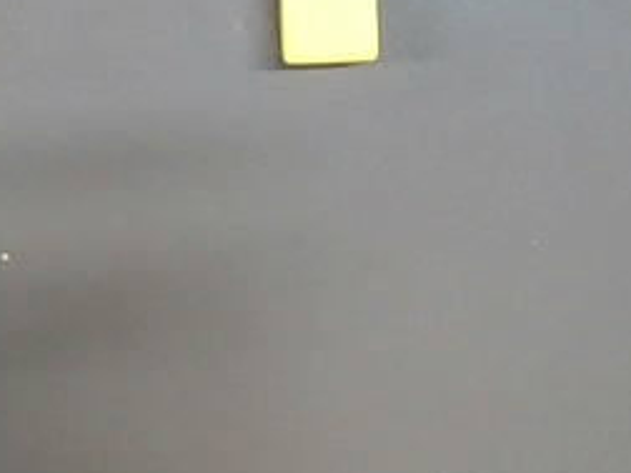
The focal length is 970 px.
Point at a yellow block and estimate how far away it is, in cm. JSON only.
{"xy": [329, 18], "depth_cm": 50.3}
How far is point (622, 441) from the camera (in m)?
0.578
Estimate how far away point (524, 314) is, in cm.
57.0
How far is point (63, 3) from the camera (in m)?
0.558
